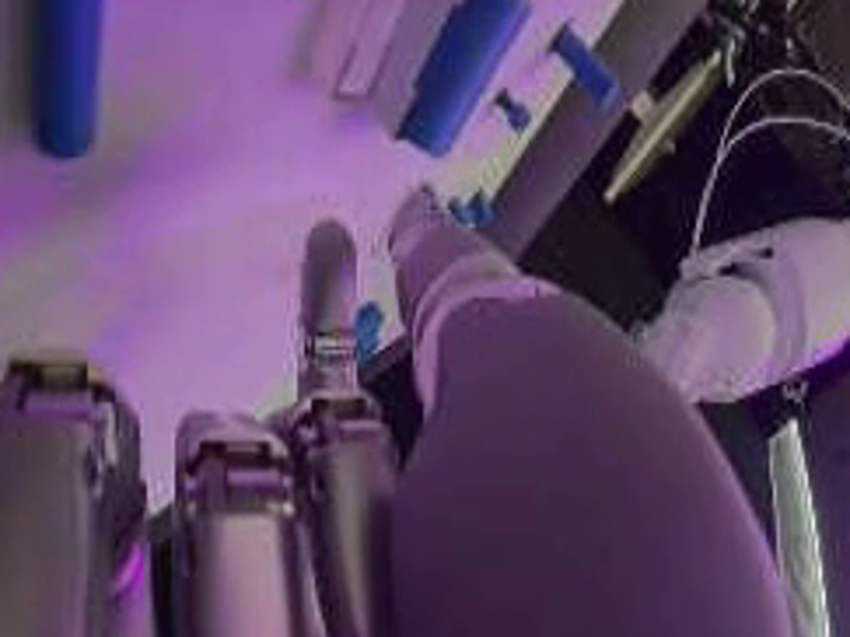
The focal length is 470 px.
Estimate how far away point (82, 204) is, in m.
0.104
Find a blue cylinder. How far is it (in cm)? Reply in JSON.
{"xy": [491, 15], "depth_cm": 13.8}
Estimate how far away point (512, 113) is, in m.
0.238
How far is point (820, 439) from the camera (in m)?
2.203
